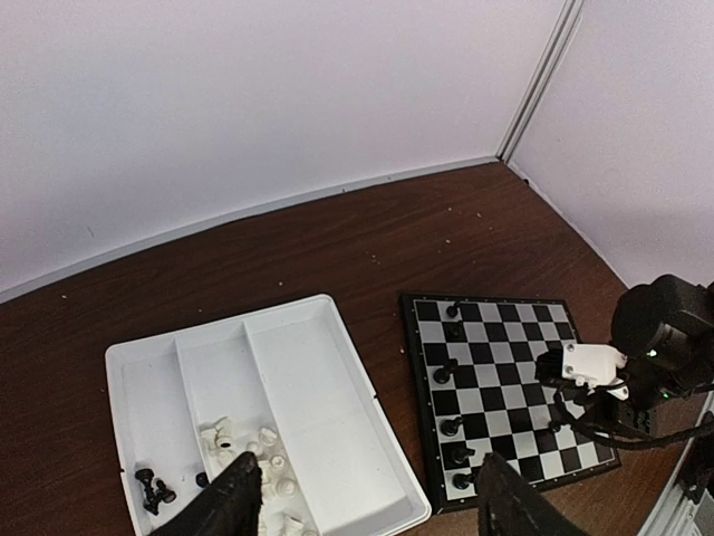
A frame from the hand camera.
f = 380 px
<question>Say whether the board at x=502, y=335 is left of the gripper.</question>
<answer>No.</answer>
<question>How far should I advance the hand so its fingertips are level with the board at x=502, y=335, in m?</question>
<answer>0.349 meters.</answer>
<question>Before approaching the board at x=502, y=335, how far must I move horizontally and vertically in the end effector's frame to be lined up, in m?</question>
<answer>0.180 meters to the right / 0.183 meters down.</answer>
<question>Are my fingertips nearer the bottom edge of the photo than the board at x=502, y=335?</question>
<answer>Yes.</answer>
